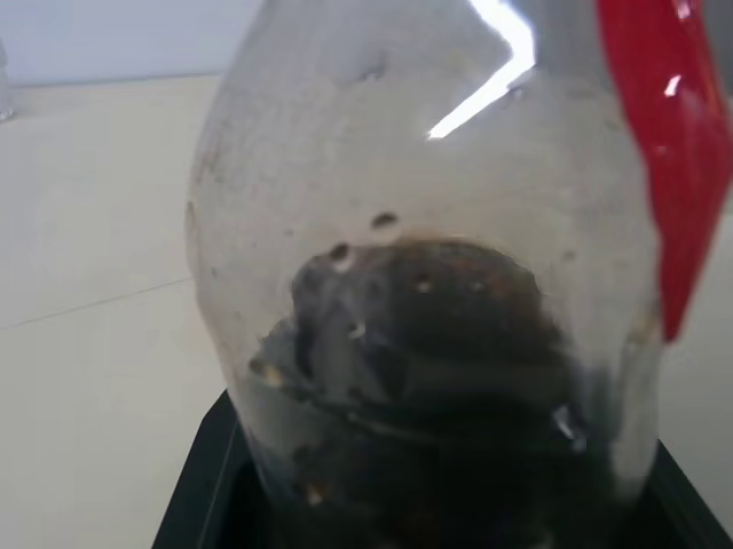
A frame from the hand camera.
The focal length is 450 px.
How far does the camera sit from the spot at (682,484)?
1) 17mm
2) 33mm
3) 8mm
4) 65mm
4
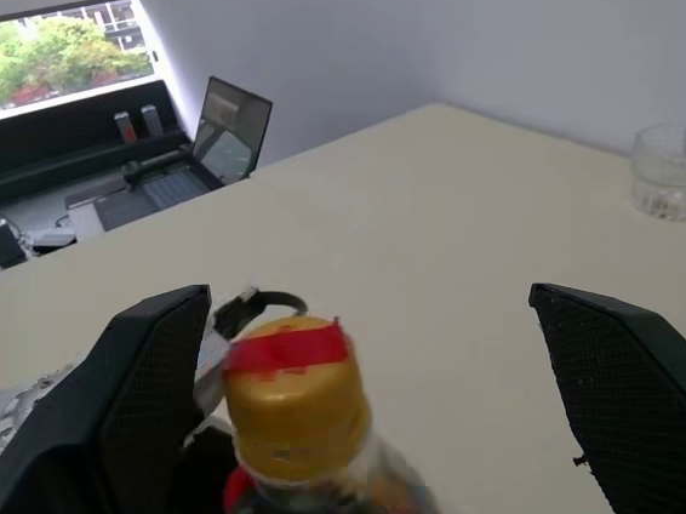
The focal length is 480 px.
How far does the camera sit from the spot at (210,170)?
1) 980mm
2) 561mm
3) 321mm
1
